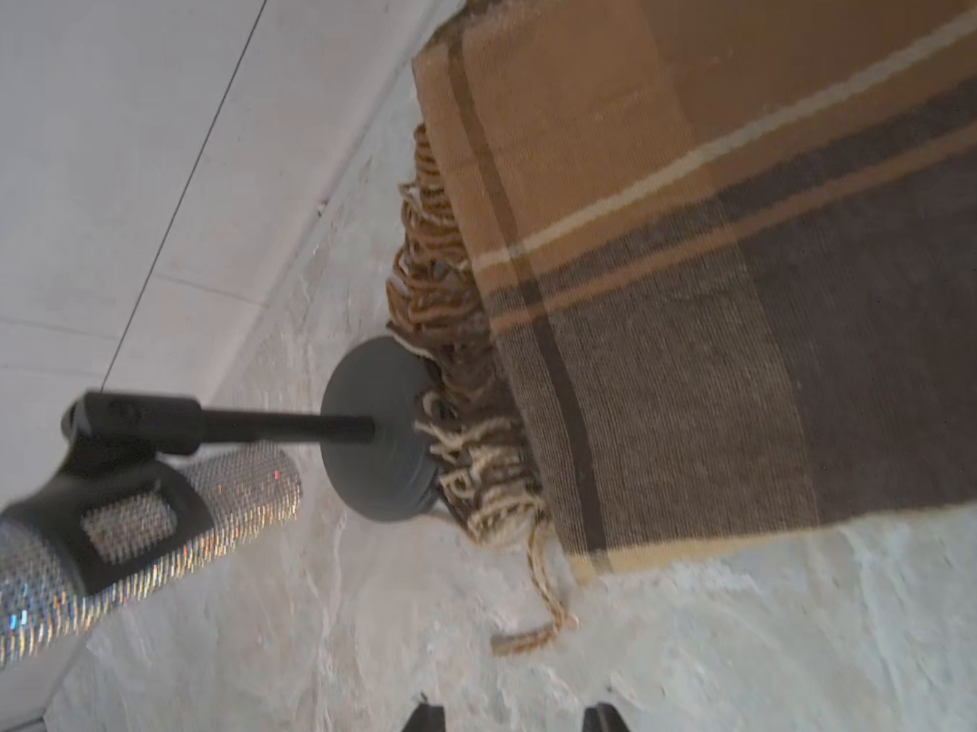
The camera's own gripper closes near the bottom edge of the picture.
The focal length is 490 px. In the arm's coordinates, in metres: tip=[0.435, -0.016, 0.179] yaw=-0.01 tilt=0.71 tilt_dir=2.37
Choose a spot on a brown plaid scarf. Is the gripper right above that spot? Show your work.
Brown plaid scarf: at (835, 260)
Going straight down, the gripper lands at: (694, 558)
Gap right in the image ~ 0.052 m
Gap up in the image ~ 0.112 m
Image right, in the arm's axes = (cos(yaw), sin(yaw)) = (cos(-0.01), sin(-0.01)) = (1.000, -0.010)
Image up, in the arm's axes = (-sin(yaw), cos(yaw)) = (0.010, 1.000)
Move = gap right * image right + gap up * image up = 0.052 * (1.000, -0.010) + 0.112 * (0.010, 1.000) = (0.053, 0.111) m
New position = tip + move = (0.435, -0.016) + (0.053, 0.111) = (0.488, 0.095) m
Length of the move = sqrt(0.053**2 + 0.111**2) = 0.123 m
Lined up (within 0.02 m)? 0.123 >= 0.02, so no
